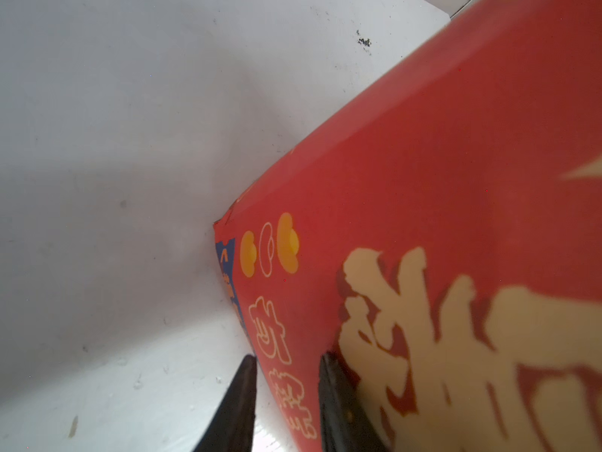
Prompt: Give an estimate of the distance between the point at (66, 115) and the point at (188, 255). Report lengths in cm. Tell me briefly.
Response: Estimated: 10.4 cm.

Prompt: Give an estimate of the distance between the point at (41, 116) and the point at (230, 298). Report lengths in cm. Tell me briefly.
Response: Estimated: 14.7 cm.

Prompt: Give an estimate of the distance between the point at (394, 264) and the point at (132, 162). Report lengths in cm. Tell me briefly.
Response: Estimated: 16.4 cm.

Prompt: Given 7 cm, is the point at (188, 255) nearer the camera than that?
Response: no

